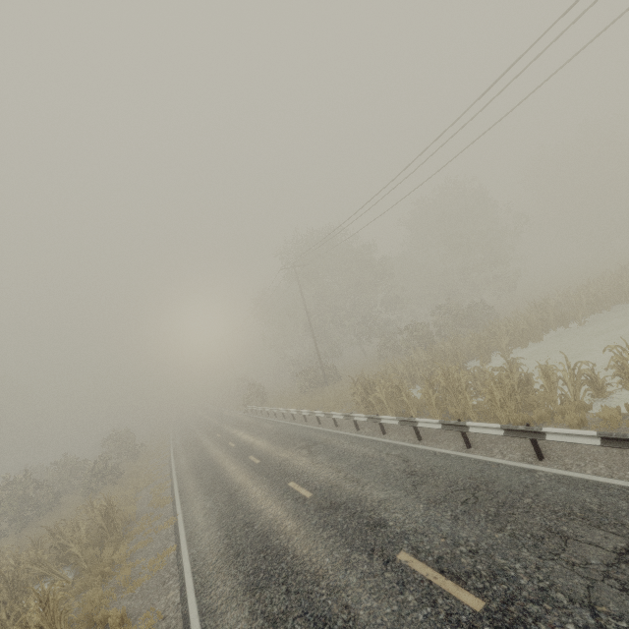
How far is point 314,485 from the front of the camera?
10.1 meters

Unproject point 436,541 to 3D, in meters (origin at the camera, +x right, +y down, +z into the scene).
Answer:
(2.30, 4.25, 5.90)

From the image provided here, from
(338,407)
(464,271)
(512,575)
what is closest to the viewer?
(512,575)

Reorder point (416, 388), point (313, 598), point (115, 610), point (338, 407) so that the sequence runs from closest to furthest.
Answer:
point (313, 598), point (115, 610), point (416, 388), point (338, 407)

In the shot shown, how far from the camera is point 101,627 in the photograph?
754 cm

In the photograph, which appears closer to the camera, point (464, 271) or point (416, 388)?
point (416, 388)

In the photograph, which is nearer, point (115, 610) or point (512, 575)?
point (512, 575)

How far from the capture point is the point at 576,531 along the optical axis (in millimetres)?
5035

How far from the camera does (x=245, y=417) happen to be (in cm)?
3023

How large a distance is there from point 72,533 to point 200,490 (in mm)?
4843

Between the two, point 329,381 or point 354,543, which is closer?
point 354,543

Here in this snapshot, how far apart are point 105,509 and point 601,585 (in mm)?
15682

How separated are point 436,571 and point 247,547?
5.13 meters

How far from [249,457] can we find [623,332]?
19774 mm

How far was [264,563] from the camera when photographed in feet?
23.9

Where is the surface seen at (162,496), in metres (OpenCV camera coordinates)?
(-7.54, 9.05, 15.61)

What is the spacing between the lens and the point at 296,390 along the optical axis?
109 ft

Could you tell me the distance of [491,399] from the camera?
31.1 feet

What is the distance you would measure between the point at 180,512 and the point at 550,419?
13.7 m

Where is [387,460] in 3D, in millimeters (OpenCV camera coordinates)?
(2326, 4637, 9992)

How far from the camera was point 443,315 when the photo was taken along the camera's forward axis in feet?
87.8

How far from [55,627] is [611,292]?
2837 centimetres
